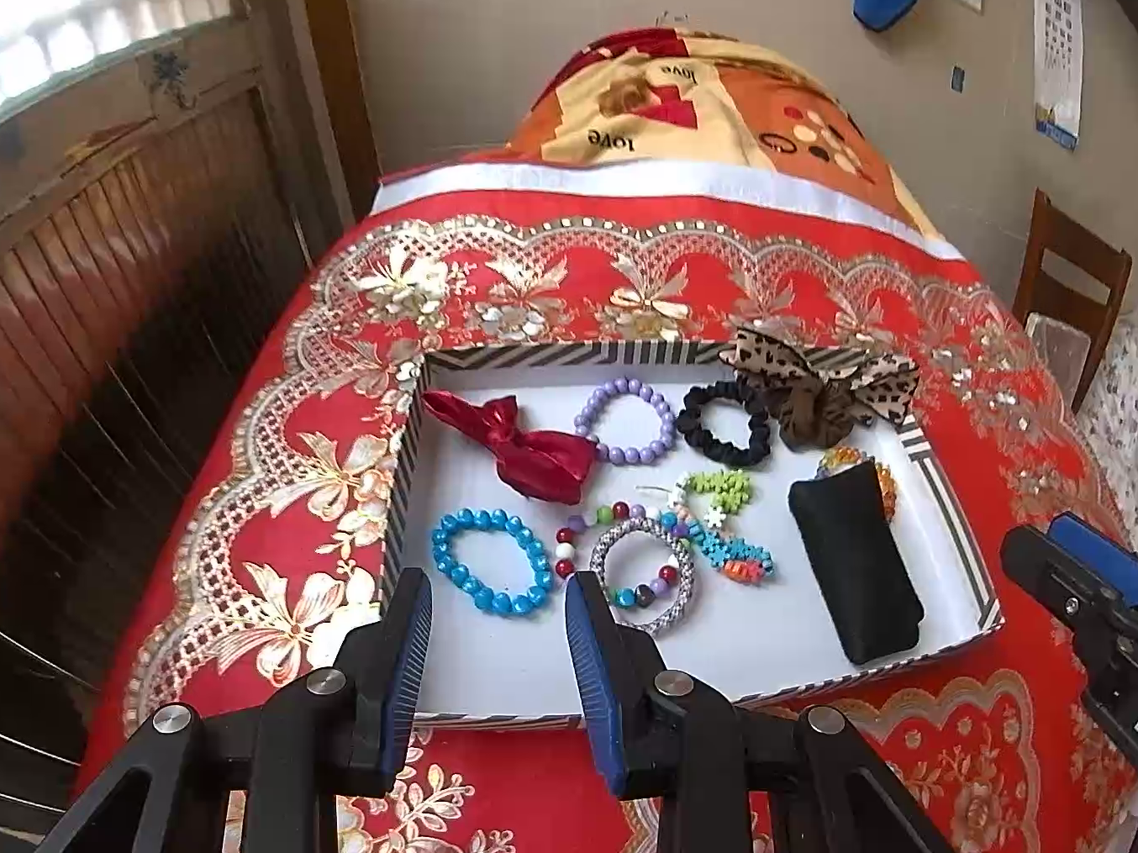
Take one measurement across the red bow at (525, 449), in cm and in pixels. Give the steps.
Physical size ~ 10.5 cm
Edge pixels: (423, 392), (586, 484)
Size in pixels = sqrt((586 - 423)**2 + (484 - 392)**2) = 187 px
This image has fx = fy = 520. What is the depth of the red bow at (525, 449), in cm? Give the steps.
Distance = focal length * physical size / size in pixels = 520 * 10.5 / 187 = 29.2 cm
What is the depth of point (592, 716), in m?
0.086
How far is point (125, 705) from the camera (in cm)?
22.3
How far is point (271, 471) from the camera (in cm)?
32.4
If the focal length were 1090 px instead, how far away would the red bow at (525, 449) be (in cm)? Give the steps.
Distance = focal length * physical size / size in pixels = 1090 * 10.5 / 187 = 61.2 cm
